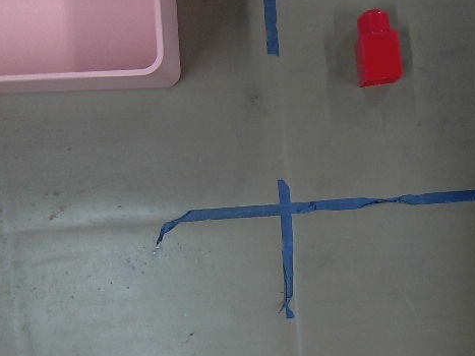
Could you tell me the width of the red block at (378, 45)?
[a] 0.017 m
[b] 0.036 m
Answer: [b]
Measure longest side of the red block at (378, 45).
[a] 0.060 m
[b] 0.029 m
Answer: [a]
